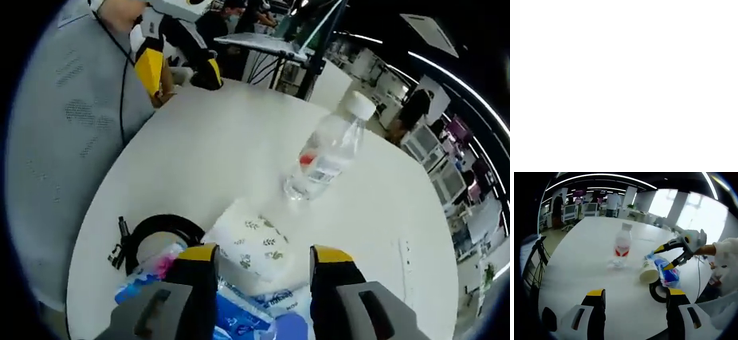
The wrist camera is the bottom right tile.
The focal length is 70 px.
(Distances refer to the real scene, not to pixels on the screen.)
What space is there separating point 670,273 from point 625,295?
0.666ft

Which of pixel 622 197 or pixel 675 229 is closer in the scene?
pixel 675 229

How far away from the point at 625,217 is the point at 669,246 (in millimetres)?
3032

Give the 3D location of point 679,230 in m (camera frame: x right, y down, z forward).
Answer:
(1.648, -1.006, 2.175)

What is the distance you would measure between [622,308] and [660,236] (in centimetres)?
79.8

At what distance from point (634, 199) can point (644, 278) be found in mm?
6005

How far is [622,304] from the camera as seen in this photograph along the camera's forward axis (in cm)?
19.1

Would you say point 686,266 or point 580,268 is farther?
point 686,266

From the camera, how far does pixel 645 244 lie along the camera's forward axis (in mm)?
517

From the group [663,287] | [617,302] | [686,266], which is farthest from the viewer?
[686,266]

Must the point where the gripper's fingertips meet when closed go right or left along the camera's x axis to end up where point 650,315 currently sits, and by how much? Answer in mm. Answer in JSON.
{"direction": "right", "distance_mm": 58}

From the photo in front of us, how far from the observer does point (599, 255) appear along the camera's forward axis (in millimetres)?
317

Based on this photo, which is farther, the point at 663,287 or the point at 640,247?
the point at 640,247

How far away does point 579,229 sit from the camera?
45.7 cm

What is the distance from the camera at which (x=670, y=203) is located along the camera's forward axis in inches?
91.81

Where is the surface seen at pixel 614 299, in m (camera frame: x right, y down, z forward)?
(-0.057, 0.126, 0.196)

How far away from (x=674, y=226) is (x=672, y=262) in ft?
9.208

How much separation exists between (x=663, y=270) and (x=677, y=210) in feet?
10.018

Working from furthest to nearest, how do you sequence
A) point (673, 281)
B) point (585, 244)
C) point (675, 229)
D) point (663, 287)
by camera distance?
point (675, 229), point (585, 244), point (663, 287), point (673, 281)

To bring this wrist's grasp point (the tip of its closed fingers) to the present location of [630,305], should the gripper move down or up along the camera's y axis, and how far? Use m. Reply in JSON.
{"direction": "down", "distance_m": 0.094}

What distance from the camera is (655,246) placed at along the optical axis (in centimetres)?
55.6

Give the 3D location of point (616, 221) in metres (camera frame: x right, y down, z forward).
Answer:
(-0.193, -0.441, 0.794)

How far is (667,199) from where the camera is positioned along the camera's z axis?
2400 mm

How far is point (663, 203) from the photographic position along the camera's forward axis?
8.777 feet

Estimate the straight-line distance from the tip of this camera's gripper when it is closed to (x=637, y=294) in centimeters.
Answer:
13.0

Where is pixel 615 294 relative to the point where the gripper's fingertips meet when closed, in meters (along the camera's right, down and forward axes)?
(-0.054, 0.062, 0.087)

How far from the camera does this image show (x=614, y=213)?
7.608 ft
